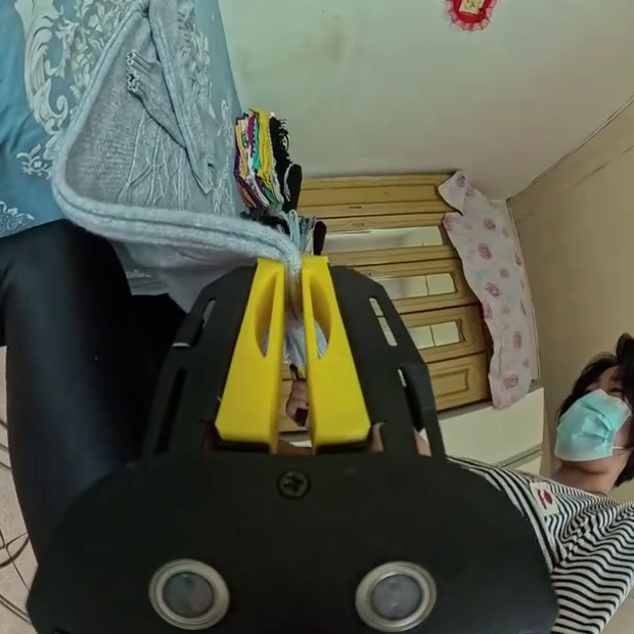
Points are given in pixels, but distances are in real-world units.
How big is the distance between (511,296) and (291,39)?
196.2cm

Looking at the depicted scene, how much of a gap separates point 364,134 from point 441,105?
0.470 m

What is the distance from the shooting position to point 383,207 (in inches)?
71.05

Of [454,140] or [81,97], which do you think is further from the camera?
[454,140]

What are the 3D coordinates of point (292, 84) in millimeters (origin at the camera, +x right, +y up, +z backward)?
(-90, 1012, -983)

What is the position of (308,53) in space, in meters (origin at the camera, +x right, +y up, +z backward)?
(-0.013, 1.026, -0.817)

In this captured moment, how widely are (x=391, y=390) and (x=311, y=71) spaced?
1336 millimetres

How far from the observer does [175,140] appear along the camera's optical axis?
0.379 m

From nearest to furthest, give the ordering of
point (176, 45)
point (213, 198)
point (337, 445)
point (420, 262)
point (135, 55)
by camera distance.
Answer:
point (337, 445)
point (135, 55)
point (176, 45)
point (213, 198)
point (420, 262)

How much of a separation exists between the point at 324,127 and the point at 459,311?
1436 millimetres

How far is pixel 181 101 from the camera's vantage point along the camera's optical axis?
0.354 meters

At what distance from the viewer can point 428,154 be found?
1651mm

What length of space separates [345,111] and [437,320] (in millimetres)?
1375

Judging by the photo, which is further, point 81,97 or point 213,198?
point 213,198

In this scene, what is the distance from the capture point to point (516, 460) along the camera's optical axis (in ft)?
5.526

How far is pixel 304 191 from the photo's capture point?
1796 millimetres

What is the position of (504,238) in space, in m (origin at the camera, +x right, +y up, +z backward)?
(1.423, 0.524, -1.846)

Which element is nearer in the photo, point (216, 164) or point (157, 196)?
point (157, 196)

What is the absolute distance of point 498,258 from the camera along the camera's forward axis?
1.785 metres

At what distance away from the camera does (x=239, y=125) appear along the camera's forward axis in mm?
965

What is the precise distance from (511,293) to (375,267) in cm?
98.9

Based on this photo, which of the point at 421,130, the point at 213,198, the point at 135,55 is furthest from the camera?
the point at 421,130

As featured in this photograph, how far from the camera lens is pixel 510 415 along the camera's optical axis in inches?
67.66
